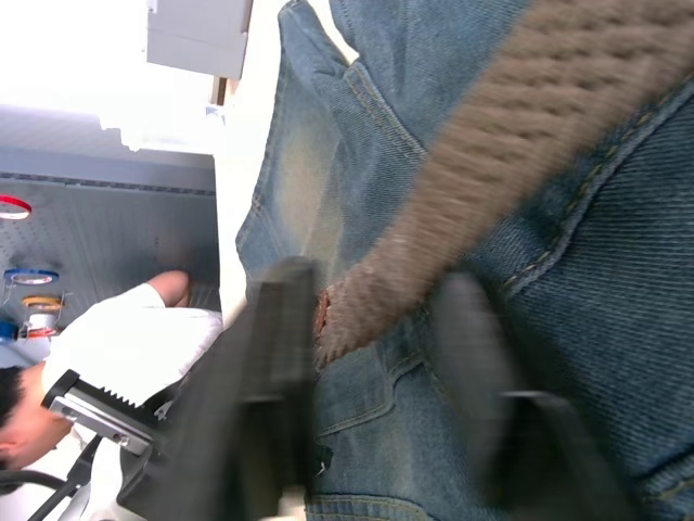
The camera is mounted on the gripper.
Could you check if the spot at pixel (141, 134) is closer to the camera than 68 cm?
Yep
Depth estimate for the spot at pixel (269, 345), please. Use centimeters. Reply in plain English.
The estimated depth of the spot at pixel (269, 345) from the camera is 6.6 cm.
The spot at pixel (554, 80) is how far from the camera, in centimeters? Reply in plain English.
Along the camera's viewing axis, the spot at pixel (554, 80) is 6.3 cm out.
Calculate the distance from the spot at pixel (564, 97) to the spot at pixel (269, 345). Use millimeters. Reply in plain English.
Measured in 3D, the distance from the spot at pixel (564, 97) to the spot at pixel (269, 345) is 58 mm.
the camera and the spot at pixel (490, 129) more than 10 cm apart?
Nope
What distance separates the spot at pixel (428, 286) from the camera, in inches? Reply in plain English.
The range from the camera to the spot at pixel (428, 286) is 3.1 in.
